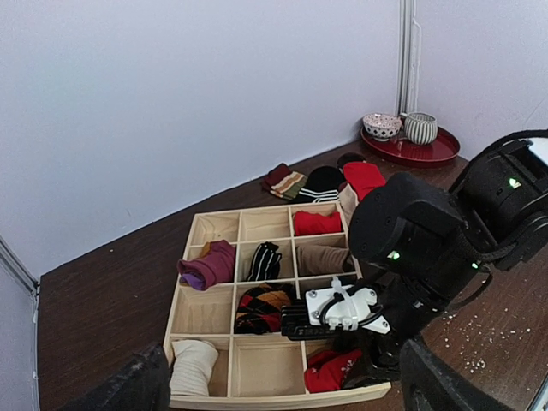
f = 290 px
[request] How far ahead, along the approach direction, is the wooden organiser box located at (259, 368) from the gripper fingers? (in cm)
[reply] about 16.1 centimetres
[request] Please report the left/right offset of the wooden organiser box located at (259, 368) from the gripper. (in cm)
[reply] 3.3 centimetres left
